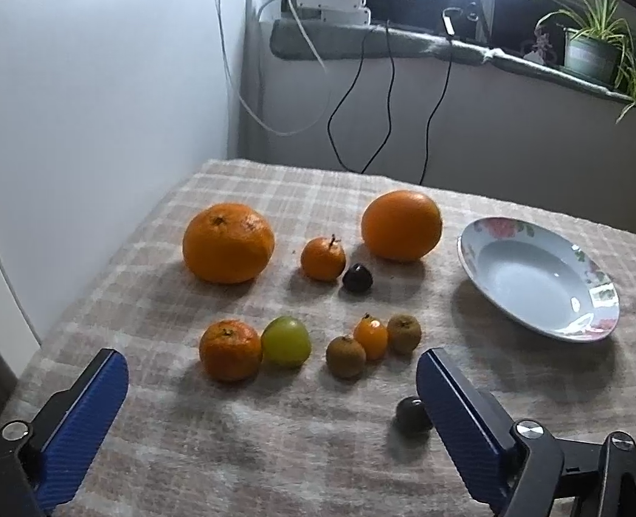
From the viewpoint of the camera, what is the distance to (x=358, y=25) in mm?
611

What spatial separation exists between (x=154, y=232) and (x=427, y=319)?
10.52 inches

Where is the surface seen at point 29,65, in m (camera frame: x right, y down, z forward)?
(-0.195, -0.134, 0.174)

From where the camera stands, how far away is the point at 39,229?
0.223 m

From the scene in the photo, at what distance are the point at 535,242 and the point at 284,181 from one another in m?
0.306

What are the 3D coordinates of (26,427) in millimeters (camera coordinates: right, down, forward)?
(-64, 39, 58)

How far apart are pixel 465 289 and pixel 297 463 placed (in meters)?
0.215

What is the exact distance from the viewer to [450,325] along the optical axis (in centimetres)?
27.9

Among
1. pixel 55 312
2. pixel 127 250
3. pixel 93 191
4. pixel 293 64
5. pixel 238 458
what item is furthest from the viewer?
pixel 293 64

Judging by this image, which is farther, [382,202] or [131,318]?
[382,202]

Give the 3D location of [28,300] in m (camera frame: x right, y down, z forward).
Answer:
(-0.216, 0.034, 0.219)

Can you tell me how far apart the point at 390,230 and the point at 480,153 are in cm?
50.9

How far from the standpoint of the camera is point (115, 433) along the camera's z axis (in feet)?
0.581

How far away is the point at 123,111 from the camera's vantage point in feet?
1.019

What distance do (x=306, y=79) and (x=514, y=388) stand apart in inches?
24.66

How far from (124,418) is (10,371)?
104mm

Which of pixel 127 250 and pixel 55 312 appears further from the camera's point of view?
pixel 127 250

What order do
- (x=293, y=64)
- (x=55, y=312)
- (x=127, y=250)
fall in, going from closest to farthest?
(x=55, y=312)
(x=127, y=250)
(x=293, y=64)

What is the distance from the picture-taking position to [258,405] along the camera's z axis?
0.210 m

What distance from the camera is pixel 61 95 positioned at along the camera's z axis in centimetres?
21.7

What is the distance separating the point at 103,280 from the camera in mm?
285

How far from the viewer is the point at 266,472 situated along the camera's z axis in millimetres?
174
